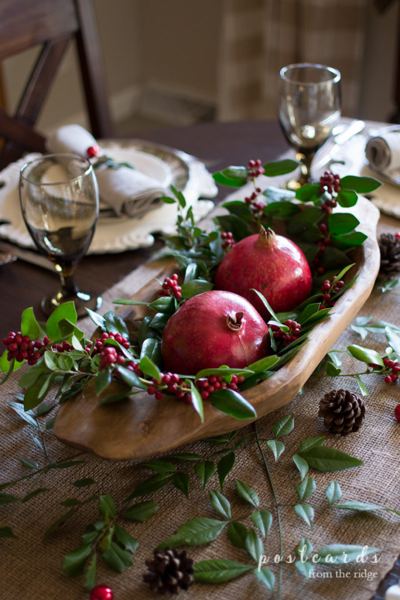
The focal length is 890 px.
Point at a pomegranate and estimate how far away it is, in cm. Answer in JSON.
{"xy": [214, 334], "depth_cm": 84.2}
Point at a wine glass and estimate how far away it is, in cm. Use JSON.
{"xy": [61, 220], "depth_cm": 103.3}
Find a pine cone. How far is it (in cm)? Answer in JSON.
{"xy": [169, 571], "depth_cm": 75.7}
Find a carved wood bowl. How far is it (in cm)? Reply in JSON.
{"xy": [178, 418], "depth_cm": 78.5}
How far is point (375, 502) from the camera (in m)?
0.822
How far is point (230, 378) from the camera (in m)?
0.797
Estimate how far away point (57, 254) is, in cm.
104.0
